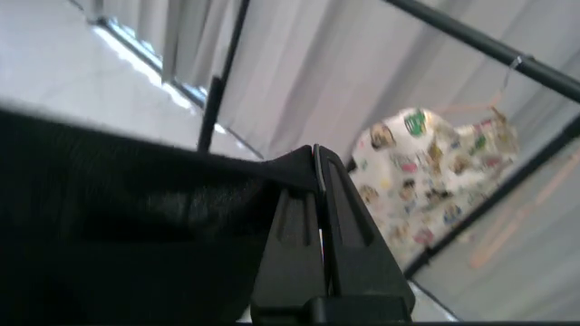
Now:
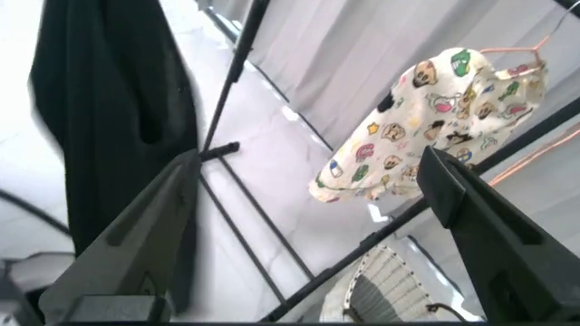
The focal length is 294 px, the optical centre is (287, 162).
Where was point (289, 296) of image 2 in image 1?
out of view
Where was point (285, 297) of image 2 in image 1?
out of view
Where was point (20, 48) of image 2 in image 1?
out of view
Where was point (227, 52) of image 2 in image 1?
[195, 118]
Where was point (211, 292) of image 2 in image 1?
out of view
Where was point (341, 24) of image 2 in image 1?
[304, 80]
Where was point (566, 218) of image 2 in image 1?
[559, 240]
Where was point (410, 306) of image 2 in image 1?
out of view
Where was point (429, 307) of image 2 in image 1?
out of view
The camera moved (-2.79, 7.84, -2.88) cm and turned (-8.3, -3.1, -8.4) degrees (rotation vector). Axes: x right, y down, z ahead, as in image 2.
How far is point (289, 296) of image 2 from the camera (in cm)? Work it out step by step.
Same point in image 1: out of view, so can't triangulate
Estimated depth ≈ 112.6 cm
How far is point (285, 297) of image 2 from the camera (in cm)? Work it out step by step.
Same point in image 1: out of view, so can't triangulate
Estimated depth ≈ 111.7 cm
